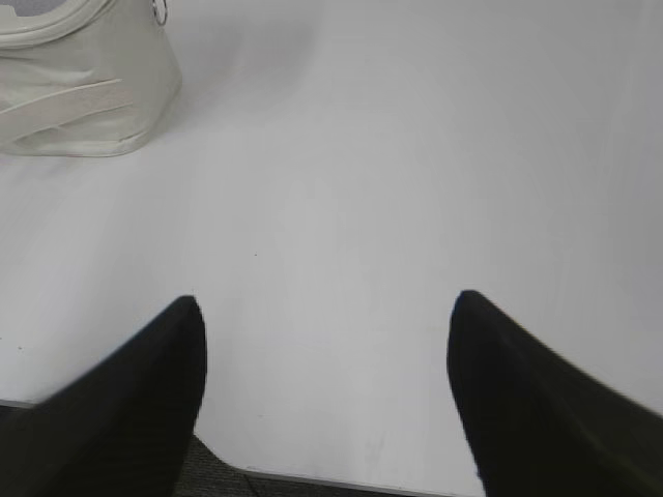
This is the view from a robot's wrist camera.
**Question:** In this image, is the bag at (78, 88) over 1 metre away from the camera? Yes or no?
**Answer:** No

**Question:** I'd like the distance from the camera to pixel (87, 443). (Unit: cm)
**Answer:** 6.6 centimetres

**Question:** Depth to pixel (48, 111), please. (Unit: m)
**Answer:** 0.405 metres

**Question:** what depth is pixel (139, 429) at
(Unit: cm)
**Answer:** 8.3 centimetres

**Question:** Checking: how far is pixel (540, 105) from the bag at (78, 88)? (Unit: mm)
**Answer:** 393 millimetres

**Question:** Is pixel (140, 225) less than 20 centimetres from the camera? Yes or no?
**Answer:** No

